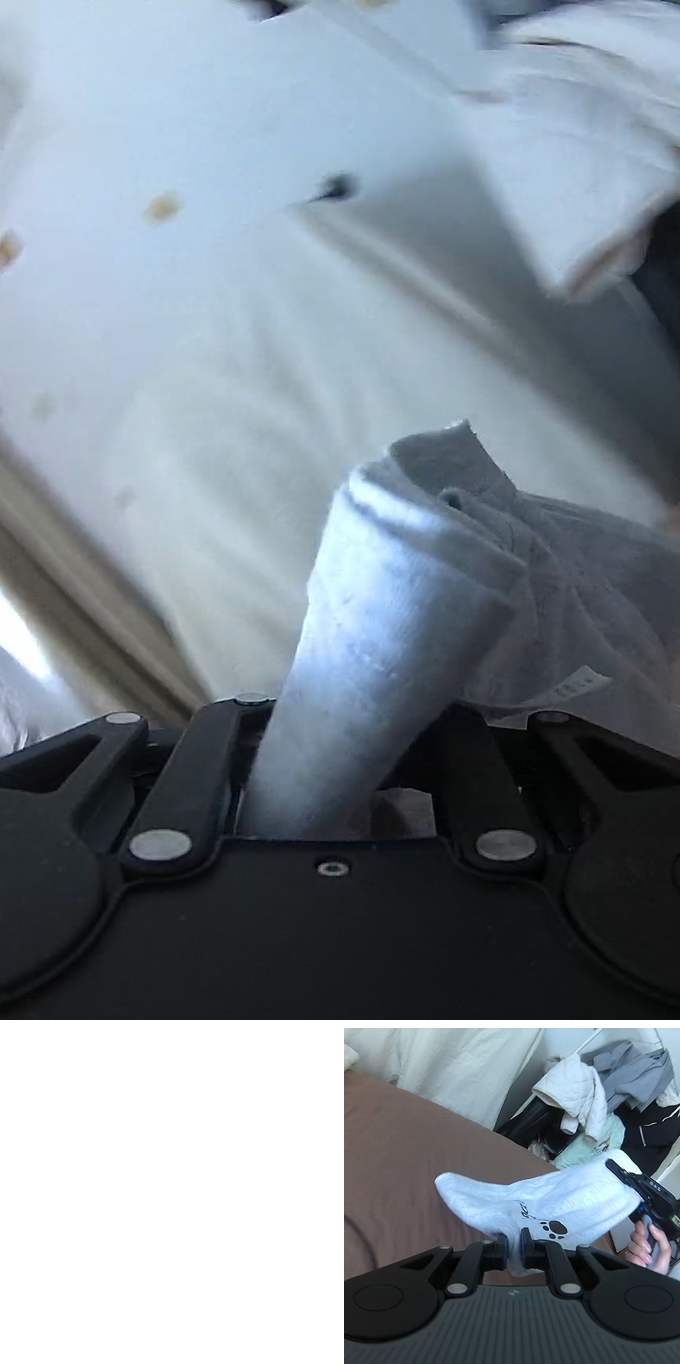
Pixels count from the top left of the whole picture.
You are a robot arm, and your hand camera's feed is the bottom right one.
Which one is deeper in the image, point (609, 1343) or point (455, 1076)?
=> point (455, 1076)
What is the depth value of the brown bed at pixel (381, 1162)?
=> 297 millimeters
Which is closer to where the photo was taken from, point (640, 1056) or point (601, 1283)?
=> point (601, 1283)
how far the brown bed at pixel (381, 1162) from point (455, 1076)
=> 526 millimeters
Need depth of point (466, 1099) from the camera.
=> 702 millimeters
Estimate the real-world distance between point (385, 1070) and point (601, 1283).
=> 855 millimeters
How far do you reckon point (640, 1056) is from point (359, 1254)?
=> 1623 millimeters
